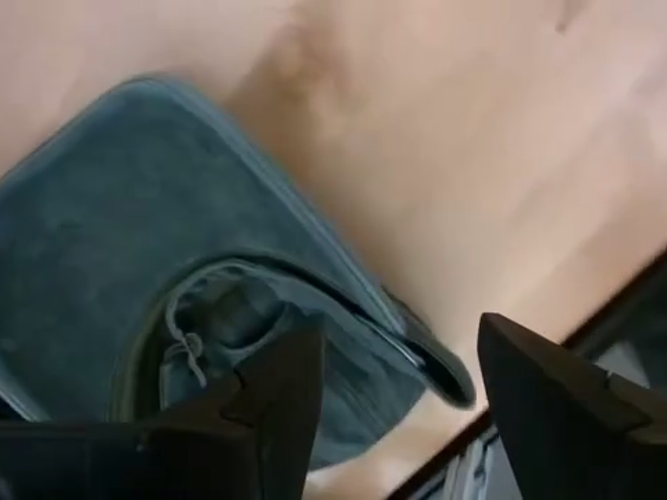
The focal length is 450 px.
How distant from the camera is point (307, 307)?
0.671ft

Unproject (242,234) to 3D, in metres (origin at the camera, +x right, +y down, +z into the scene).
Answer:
(-0.041, -0.007, 0.203)

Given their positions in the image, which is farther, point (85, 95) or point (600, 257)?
point (600, 257)

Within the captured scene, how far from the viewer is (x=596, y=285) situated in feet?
0.900

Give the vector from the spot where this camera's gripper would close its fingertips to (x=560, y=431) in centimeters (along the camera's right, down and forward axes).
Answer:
(1.9, 0.6, -4.5)

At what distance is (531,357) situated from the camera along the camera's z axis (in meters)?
0.081

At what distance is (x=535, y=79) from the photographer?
22.5 cm

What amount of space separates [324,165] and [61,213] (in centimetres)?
12.3

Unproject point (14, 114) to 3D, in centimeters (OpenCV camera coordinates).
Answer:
(-14.7, -6.3, 21.1)

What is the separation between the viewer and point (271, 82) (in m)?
0.208

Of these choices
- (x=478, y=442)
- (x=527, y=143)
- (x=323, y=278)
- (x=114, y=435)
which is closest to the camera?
(x=114, y=435)

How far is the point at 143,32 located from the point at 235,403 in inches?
7.72

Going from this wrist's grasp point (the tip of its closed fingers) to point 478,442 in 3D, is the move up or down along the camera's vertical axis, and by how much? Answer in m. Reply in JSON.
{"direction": "down", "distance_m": 0.111}

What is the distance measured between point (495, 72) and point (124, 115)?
0.173 m

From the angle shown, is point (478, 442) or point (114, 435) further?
point (478, 442)

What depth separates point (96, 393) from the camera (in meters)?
0.237

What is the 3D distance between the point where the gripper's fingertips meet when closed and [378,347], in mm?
97

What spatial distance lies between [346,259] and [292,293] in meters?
0.033

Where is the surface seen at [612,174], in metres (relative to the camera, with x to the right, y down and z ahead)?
(0.162, -0.044, 0.255)

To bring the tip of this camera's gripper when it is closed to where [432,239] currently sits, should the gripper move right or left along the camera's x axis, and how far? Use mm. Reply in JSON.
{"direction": "right", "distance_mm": 43}

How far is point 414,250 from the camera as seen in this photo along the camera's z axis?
0.841ft

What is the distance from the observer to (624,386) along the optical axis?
71 millimetres

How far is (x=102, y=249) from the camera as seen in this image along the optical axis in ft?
0.700

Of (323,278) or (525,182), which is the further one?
(525,182)

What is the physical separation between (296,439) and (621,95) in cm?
25.2

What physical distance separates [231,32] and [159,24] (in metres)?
0.033

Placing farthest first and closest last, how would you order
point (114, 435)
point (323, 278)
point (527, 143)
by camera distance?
point (527, 143) → point (323, 278) → point (114, 435)
